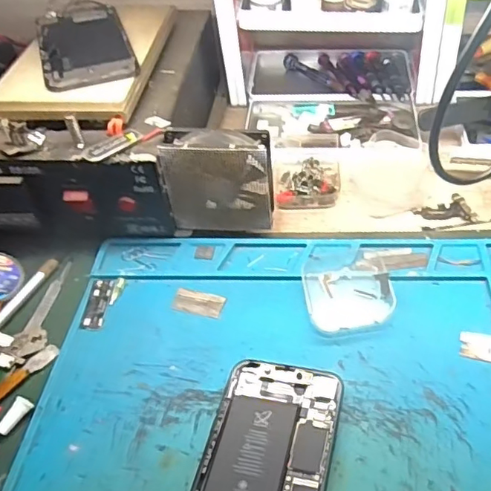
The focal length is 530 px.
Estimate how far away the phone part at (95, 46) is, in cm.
45.4
